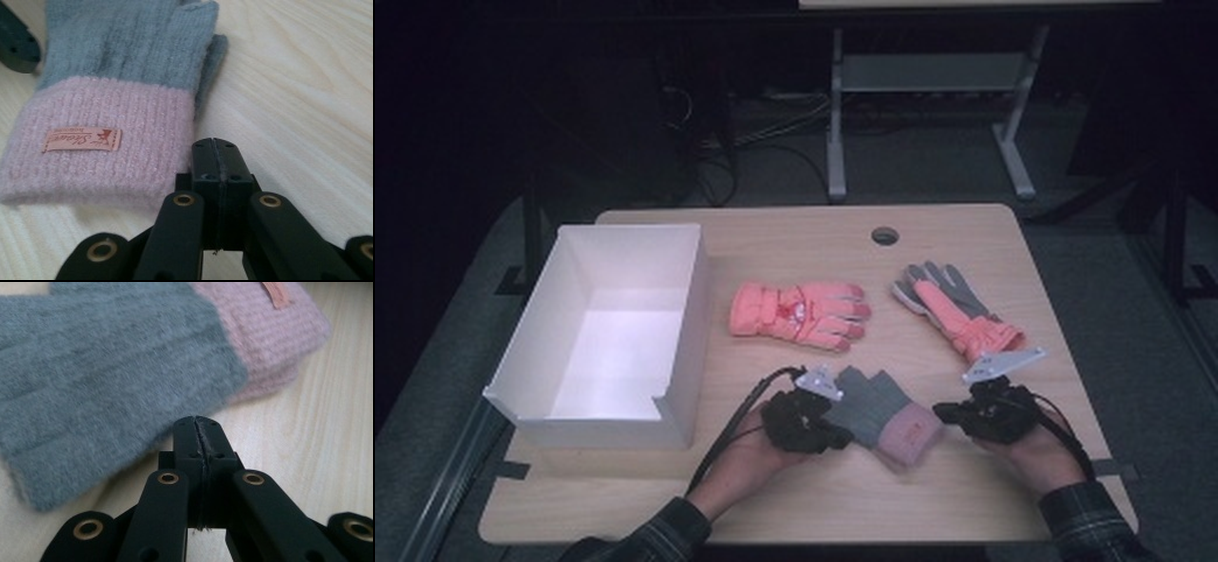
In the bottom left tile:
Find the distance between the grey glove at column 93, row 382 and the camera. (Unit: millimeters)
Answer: About 105 millimeters.
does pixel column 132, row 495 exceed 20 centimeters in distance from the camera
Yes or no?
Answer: No
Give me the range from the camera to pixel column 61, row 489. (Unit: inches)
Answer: The depth is 3.6 inches.
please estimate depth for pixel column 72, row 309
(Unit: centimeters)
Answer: 11.6 centimeters, roughly.
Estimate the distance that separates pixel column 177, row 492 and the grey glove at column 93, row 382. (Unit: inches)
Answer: 2.6 inches or so.
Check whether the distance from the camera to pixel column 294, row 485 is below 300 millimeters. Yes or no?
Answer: Yes
